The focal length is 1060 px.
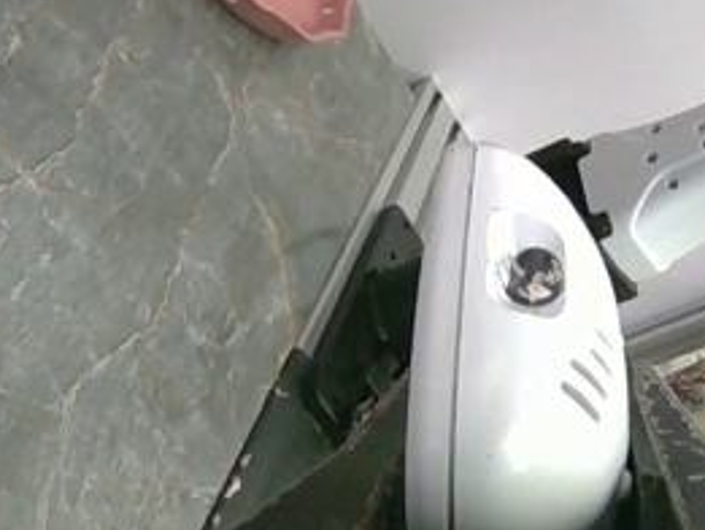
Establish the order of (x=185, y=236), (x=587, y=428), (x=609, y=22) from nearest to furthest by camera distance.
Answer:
1. (x=587, y=428)
2. (x=185, y=236)
3. (x=609, y=22)

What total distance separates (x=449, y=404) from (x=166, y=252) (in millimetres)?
385

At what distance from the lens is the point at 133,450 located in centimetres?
40.4

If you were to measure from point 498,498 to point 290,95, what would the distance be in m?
0.548

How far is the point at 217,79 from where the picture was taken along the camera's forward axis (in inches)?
22.01

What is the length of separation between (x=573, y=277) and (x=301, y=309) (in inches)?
17.41

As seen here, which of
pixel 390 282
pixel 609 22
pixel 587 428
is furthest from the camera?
pixel 609 22

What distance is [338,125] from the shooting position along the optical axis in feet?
2.180

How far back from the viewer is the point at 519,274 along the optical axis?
99mm

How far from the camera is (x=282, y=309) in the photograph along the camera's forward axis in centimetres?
52.7

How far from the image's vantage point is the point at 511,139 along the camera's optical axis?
0.868 meters

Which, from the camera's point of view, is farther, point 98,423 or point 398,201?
point 398,201

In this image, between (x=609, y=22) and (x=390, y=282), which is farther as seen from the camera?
(x=609, y=22)

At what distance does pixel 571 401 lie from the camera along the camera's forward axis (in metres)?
0.094

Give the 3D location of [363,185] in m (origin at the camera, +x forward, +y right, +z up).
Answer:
(0.663, 0.008, 0.049)

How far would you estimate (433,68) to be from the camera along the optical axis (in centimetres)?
84.6

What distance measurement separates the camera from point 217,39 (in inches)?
22.66

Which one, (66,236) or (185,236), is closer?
(66,236)

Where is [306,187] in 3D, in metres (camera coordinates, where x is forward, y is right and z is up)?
(0.597, -0.024, 0.043)

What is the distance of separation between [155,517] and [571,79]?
54.6 cm

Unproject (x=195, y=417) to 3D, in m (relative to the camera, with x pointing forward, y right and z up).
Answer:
(0.442, -0.061, -0.061)

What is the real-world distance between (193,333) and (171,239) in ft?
0.141

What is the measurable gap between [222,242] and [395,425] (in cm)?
39.9
